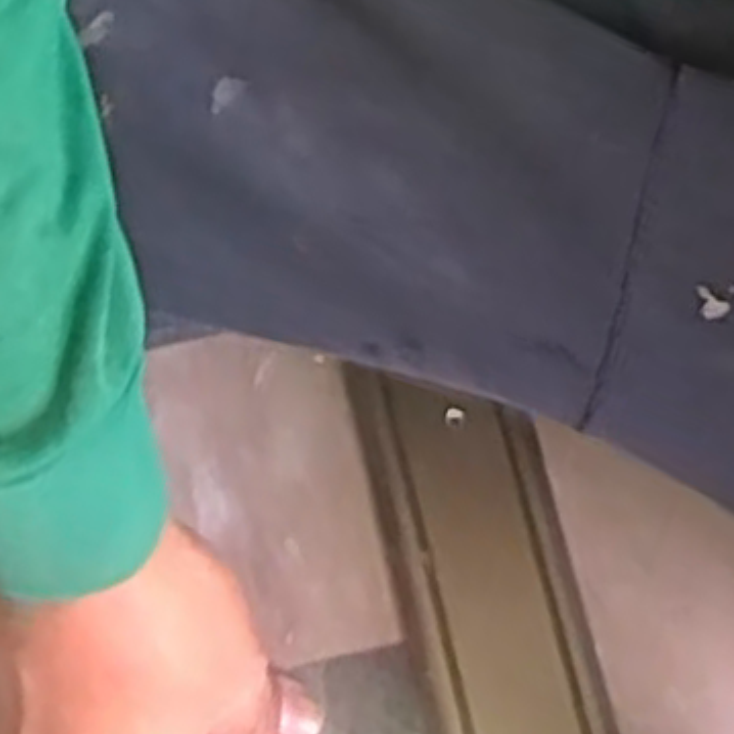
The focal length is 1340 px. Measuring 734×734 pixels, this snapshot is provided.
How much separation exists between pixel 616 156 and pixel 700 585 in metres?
0.196

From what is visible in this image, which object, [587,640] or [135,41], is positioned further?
[587,640]

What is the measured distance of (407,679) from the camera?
0.474 metres

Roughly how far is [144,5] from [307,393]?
0.184 m

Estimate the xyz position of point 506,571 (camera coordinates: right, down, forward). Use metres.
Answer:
(0.048, 0.070, 0.477)

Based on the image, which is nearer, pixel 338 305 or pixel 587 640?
pixel 338 305

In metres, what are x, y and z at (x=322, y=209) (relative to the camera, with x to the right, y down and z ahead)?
(-0.012, -0.041, 0.347)

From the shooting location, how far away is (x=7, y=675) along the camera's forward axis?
0.382 m

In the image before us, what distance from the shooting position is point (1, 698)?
388 millimetres

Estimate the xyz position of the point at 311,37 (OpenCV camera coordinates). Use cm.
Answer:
(-1.5, -8.9, 35.5)

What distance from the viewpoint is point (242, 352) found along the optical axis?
0.502 meters

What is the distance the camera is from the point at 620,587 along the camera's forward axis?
48.1 cm

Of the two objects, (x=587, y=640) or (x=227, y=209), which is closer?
(x=227, y=209)

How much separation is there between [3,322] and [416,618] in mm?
214

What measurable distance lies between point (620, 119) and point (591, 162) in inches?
0.56

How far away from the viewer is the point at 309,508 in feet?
1.606

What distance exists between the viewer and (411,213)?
1.134ft

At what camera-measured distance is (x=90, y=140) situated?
334 mm

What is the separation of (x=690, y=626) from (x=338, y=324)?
0.198 metres

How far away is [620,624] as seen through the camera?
0.478 m
